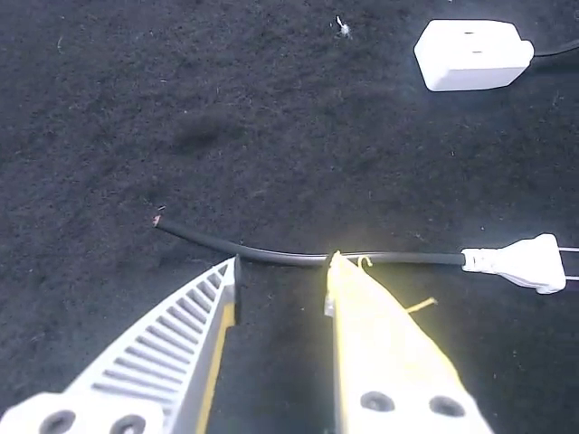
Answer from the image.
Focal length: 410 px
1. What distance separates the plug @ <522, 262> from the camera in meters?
0.167 meters
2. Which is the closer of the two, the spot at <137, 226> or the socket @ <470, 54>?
the spot at <137, 226>
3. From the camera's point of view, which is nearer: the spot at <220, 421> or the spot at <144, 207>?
the spot at <220, 421>
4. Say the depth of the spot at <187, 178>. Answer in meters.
0.175 meters
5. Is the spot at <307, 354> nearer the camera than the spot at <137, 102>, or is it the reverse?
the spot at <307, 354>
